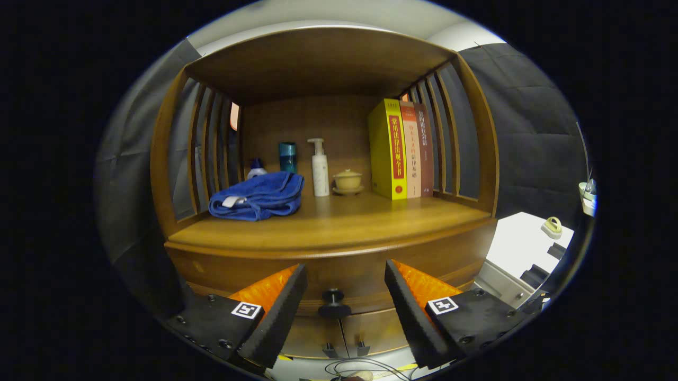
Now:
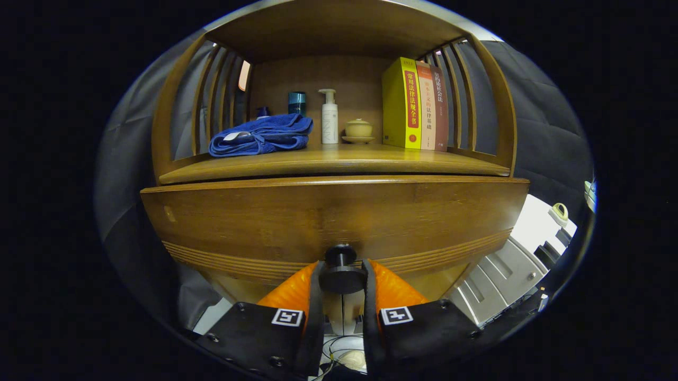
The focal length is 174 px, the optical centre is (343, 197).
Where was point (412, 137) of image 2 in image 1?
[398, 188]
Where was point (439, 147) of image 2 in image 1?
[425, 193]
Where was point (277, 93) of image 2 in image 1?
[268, 142]
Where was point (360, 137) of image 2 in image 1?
[350, 190]
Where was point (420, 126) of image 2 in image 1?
[405, 176]
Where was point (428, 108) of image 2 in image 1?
[412, 155]
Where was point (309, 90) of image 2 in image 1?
[298, 140]
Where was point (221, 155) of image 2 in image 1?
[221, 217]
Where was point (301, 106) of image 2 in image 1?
[291, 158]
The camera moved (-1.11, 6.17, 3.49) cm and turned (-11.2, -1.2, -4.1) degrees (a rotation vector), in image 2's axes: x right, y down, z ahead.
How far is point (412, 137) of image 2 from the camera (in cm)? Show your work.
In image 1: (398, 188)
Lens distortion: too large to triangulate
Depth ≈ 34.9 cm
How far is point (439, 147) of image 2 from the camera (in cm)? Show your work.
In image 1: (425, 193)
Lens distortion: too large to triangulate
Depth ≈ 36.1 cm
